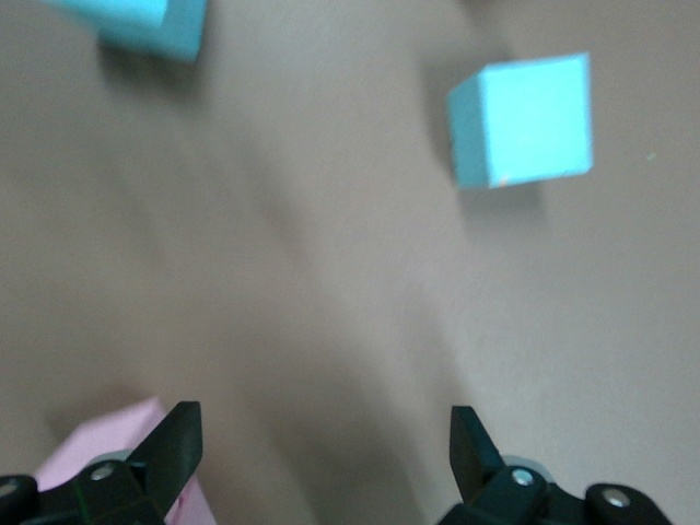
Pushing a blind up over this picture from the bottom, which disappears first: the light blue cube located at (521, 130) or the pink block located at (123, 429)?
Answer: the pink block
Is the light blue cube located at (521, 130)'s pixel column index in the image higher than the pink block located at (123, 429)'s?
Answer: yes
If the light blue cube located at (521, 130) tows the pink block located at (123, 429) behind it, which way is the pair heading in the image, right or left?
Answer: right
